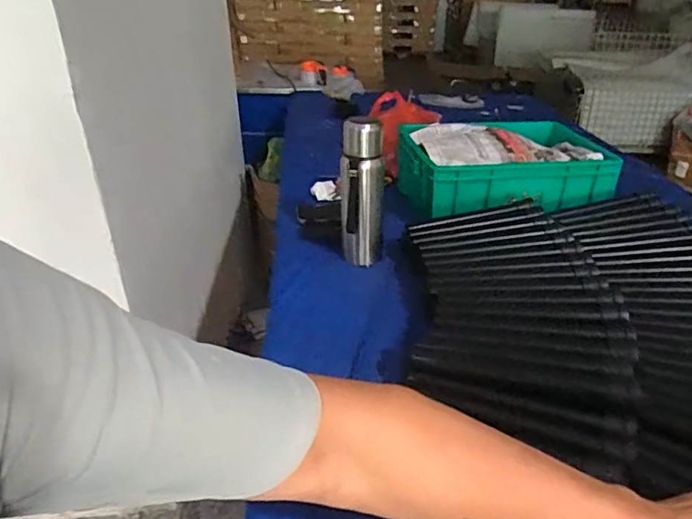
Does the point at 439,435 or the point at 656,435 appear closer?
the point at 439,435

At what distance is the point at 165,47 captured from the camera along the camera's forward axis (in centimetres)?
135.8

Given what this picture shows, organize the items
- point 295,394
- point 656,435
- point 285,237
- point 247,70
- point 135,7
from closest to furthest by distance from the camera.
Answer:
point 295,394 → point 656,435 → point 285,237 → point 135,7 → point 247,70

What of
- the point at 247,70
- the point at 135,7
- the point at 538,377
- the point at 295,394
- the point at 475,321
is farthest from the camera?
the point at 247,70

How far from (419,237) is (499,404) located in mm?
411

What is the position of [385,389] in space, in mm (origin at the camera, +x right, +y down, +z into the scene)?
(26, 84, 343)

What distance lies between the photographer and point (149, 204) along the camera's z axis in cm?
191.1

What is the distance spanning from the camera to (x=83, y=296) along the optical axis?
0.802ft

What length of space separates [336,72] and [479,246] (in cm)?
149.4

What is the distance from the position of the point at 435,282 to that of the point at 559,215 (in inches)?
11.71

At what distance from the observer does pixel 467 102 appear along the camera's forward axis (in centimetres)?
195.7

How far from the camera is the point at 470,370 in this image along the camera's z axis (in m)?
0.59

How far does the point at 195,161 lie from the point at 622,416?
1586mm

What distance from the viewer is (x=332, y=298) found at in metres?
0.89

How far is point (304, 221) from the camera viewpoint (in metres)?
1.06

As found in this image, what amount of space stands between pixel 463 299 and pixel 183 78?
43.83 inches

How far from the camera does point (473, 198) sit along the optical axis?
1.00 m

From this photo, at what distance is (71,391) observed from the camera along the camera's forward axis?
0.23m

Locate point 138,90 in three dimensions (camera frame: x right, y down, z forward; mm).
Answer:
(-525, -435, 1445)

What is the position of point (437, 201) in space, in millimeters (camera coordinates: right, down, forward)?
(174, -110, 986)

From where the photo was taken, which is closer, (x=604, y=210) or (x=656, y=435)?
(x=656, y=435)

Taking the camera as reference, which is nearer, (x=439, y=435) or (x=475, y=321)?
(x=439, y=435)

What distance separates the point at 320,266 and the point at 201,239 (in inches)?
47.08
